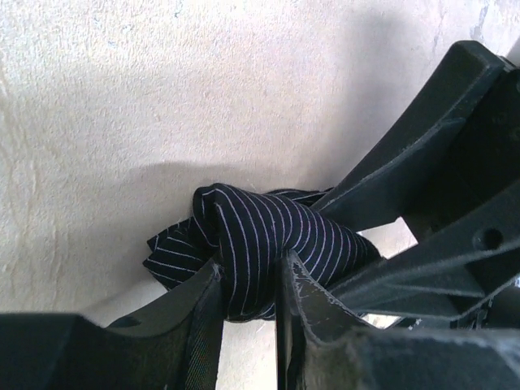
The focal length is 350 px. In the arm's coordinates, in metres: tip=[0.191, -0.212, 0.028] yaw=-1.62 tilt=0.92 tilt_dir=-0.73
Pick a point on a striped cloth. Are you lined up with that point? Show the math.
Striped cloth: at (246, 227)
Going straight down, the gripper lands at: (222, 241)
Gap right in the picture ≈ -0.009 m (measured parallel to the ground, though from here the point appears right of the landing spot)
Gap up in the picture ≈ 0.016 m
Picture right, in the arm's axes = (cos(yaw), sin(yaw)) = (cos(-1.62), sin(-1.62)) = (-0.049, -0.999)
Picture up, in the arm's axes = (-sin(yaw), cos(yaw)) = (0.999, -0.049)
Move = gap right * picture right + gap up * picture up = -0.009 * (-0.049, -0.999) + 0.016 * (0.999, -0.049) = (0.016, 0.008) m
New position = tip + move = (0.191, -0.212) + (0.016, 0.008) = (0.207, -0.204) m
Length of the move = sqrt(0.016^2 + 0.008^2) = 0.018 m
Lined up (within 0.02 m)? 0.018 < 0.02, so yes
